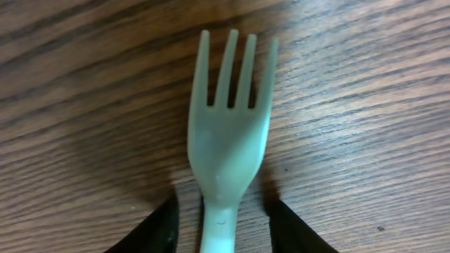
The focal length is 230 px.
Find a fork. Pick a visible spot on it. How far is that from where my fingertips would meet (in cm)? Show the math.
Where the fingertips would meet: pixel (223, 208), depth ≈ 9.5 cm
Fork: pixel (227, 130), depth ≈ 6.9 cm
Ahead = object depth − fingertip depth = 6.9 − 9.5 = -2.6 cm
Right of the fingertips ≈ 0.1 cm
Down from the fingertips ≈ -3.3 cm
Distance = √(ahead² + right² + down²) = √((-2.6)² + 0.1² + (-3.3)²) = 4.2 cm
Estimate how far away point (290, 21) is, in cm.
6.2
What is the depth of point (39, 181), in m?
0.089
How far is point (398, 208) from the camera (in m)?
0.096
